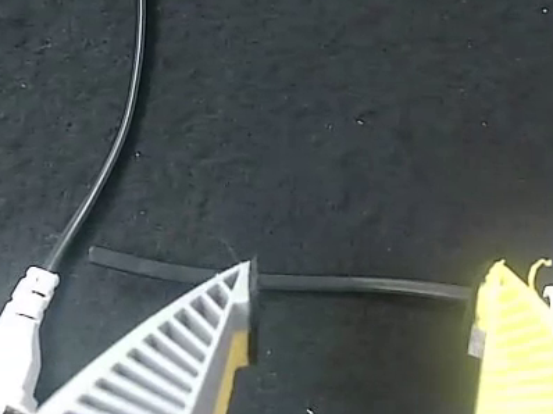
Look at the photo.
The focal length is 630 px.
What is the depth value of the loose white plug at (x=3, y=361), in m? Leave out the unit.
0.172
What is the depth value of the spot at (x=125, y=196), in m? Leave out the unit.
0.201
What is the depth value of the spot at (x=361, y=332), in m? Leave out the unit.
0.183
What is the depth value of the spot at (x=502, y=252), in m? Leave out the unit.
0.191
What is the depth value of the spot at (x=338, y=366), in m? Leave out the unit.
0.180
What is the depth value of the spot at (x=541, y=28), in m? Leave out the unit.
0.222
